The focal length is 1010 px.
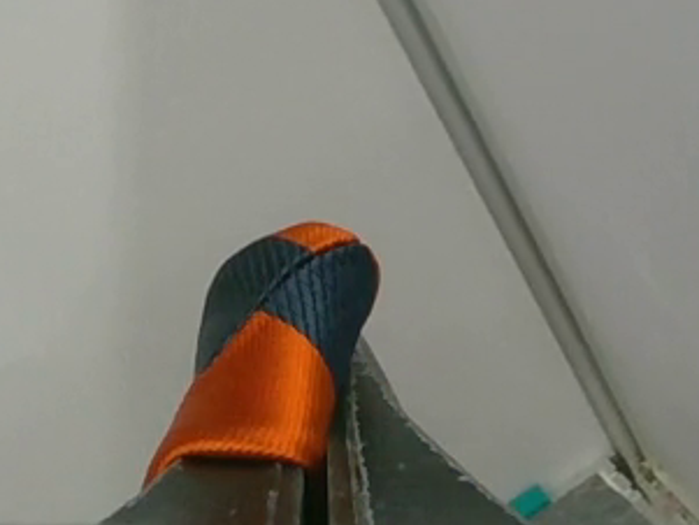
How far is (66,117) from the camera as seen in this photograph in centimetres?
75.7

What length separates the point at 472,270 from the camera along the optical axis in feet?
2.991

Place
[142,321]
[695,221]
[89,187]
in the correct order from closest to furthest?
[695,221], [89,187], [142,321]

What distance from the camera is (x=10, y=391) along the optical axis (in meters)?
0.834

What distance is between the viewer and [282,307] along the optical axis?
0.356 ft

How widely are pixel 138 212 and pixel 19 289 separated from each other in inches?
4.46

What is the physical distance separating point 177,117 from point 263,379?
70.0cm

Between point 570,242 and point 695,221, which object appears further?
point 570,242

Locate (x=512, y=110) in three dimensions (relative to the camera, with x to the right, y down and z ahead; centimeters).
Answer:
(11.8, -11.1, 73.5)

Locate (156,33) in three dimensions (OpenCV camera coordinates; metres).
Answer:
(-0.146, -0.173, 0.751)

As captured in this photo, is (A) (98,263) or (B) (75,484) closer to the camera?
(A) (98,263)

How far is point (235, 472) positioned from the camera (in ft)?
0.300

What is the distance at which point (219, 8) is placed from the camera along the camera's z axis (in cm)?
75.7

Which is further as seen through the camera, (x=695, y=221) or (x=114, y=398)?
(x=114, y=398)

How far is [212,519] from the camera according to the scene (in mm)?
80

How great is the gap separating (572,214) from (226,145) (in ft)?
0.904

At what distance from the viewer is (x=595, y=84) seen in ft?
1.855

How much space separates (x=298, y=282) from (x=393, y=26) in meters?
0.715

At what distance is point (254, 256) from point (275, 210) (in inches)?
28.54

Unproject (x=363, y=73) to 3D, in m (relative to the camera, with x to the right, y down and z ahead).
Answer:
(0.011, -0.153, 0.808)

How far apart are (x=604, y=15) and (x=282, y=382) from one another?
1.431 ft

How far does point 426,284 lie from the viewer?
2.967ft

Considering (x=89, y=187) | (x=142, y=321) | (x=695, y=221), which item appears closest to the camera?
(x=695, y=221)
